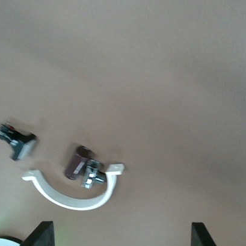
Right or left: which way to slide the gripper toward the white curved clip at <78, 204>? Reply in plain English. Left, no doubt.
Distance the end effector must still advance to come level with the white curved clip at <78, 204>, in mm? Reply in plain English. Looks like 304mm.
